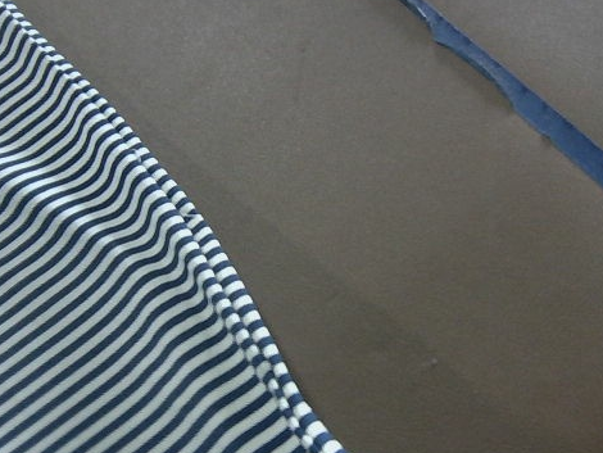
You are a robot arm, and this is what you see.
The range from the camera to the spot at pixel [191, 388] is 19.2 cm.
The range from the camera to the spot at pixel [338, 313] is 20.0 cm.
The range from the camera to the spot at pixel [459, 31] is 22.5 cm.
The range from the camera to the spot at pixel [240, 140] is 22.7 cm.
The range from the camera to the spot at pixel [483, 1] is 22.7 cm.
The range from the camera to the spot at pixel [93, 333] is 20.5 cm.
The spot at pixel [94, 326] lies at roughly 20.6 cm from the camera.
